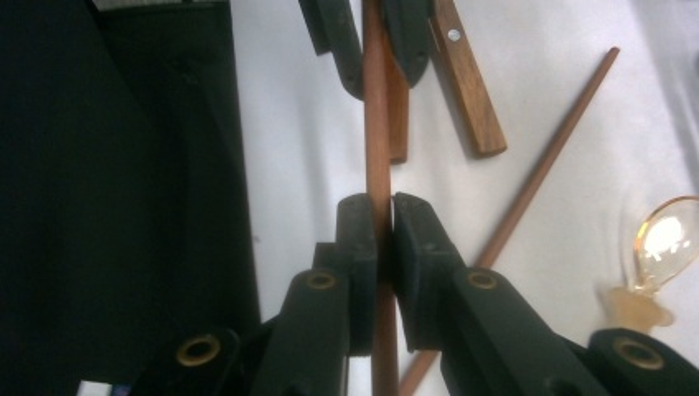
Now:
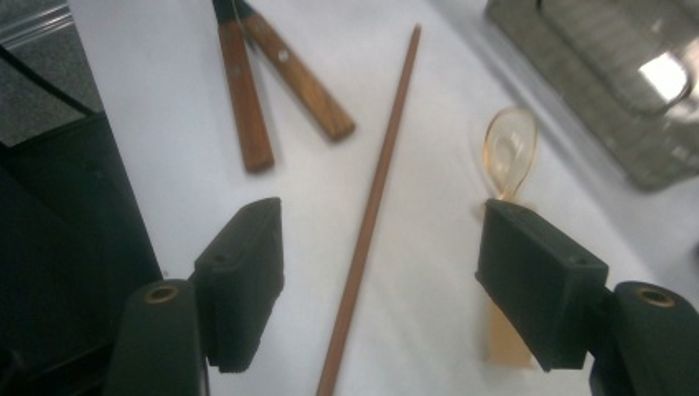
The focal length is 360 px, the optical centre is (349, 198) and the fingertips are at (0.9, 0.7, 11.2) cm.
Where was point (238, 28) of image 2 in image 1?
out of view
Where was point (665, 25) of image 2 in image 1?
out of view
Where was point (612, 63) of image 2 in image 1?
out of view
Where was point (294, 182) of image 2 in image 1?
[417, 186]
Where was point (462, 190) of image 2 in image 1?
[593, 262]
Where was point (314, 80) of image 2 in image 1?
[478, 78]
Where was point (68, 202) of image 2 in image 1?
[161, 112]
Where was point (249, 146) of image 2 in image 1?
[389, 135]
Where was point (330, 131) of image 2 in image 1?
[479, 146]
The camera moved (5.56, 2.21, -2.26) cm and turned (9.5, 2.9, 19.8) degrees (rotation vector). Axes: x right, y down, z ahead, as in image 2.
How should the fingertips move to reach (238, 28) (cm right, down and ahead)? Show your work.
Same point in image 1: out of view, so can't triangulate
Depth ≈ 21.5 cm
Right of the camera = (x − centre x) × depth ÷ focal length = (238 − 349) × 21.5 ÷ 360 = -6.6 cm
Down from the camera = (y − centre y) × depth ÷ focal length = (28 − 198) × 21.5 ÷ 360 = -10.2 cm
Offset = (right, down, depth) − fingertips = (-6.6, -10.2, 21.5) − (0.9, 0.7, 11.2) = (-7.5, -10.9, 10.3) cm
Between the fingers? no
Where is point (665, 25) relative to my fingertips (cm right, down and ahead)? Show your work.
Same point in image 1: out of view, so can't triangulate
Depth ≈ 14.3 cm
Right of the camera ≈ 12.7 cm
Down from the camera ≈ -6.9 cm
Offset = (right, down, depth) − fingertips = (12.7, -6.9, 14.3) − (0.9, 0.7, 11.2) = (11.8, -7.6, 3.1) cm
Between the fingers? no
